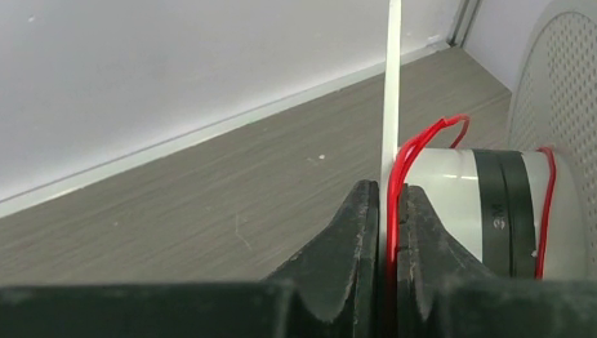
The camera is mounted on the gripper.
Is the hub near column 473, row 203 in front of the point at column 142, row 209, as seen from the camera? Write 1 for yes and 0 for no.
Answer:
1
